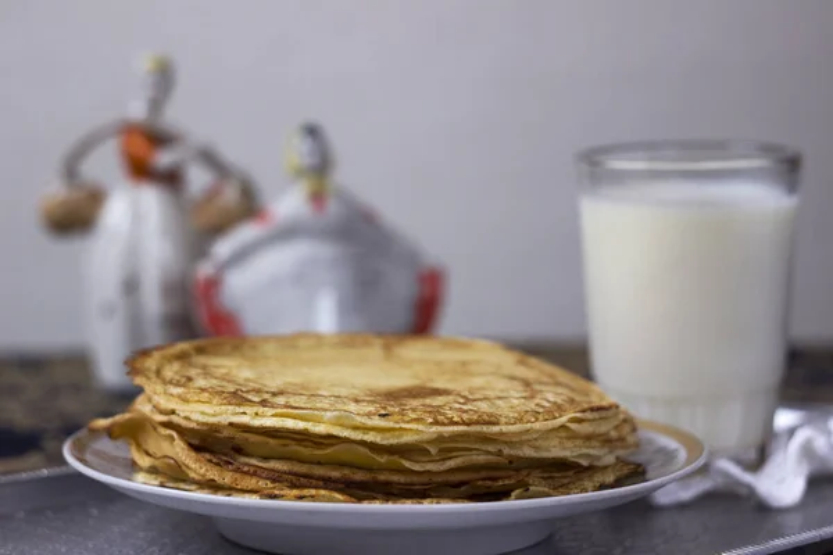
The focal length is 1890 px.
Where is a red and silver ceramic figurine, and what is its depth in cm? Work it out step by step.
Position in the image: (318, 262)
Endpoints: (207, 257), (443, 274)
Size in pixels = √((443 - 207)² + (274 - 257)²) = 237 px
Physical size ≈ 11.4 cm
Distance from the camera = focal length × physical size / size in pixels = 1890 × 11.4 / 237 = 90.9 cm
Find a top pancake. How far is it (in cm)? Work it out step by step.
Position in the image: (365, 383)
Endpoints: (132, 371), (615, 404)
Size in pixels = √((615 - 132)² + (404 - 371)²) = 484 px
Physical size ≈ 14.9 cm
Distance from the camera = focal length × physical size / size in pixels = 1890 × 14.9 / 484 = 58.2 cm
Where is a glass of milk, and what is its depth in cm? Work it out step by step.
Position in the image: (690, 280)
Endpoints: (676, 142), (712, 450)
Size in pixels = √((712 - 676)² + (450 - 142)²) = 310 px
Physical size ≈ 11.2 cm
Distance from the camera = focal length × physical size / size in pixels = 1890 × 11.2 / 310 = 68.3 cm
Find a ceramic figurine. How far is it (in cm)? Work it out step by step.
Position in the image: (145, 225)
Endpoints: (117, 389), (167, 58)
Size in pixels = √((167 - 117)² + (389 - 58)²) = 335 px
Physical size ≈ 16.4 cm
Distance from the camera = focal length × physical size / size in pixels = 1890 × 16.4 / 335 = 92.5 cm
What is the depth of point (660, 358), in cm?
68.3
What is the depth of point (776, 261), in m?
0.685
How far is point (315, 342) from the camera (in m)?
0.642
